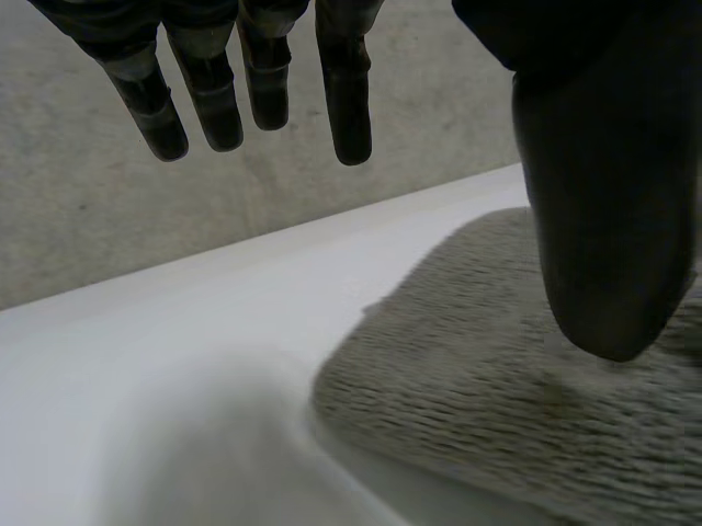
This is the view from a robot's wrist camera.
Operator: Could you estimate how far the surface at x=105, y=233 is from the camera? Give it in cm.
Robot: 56.4cm from the camera.
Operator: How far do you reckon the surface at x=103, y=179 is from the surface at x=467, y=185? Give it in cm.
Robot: Roughly 59.6cm.
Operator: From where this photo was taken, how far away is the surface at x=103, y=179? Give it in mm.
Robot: 551mm or so.
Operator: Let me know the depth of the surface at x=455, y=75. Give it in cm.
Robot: The surface at x=455, y=75 sits about 80.0cm away.
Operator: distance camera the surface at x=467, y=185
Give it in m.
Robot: Maybe 0.807m.
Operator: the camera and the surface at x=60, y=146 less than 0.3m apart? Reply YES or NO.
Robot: NO.
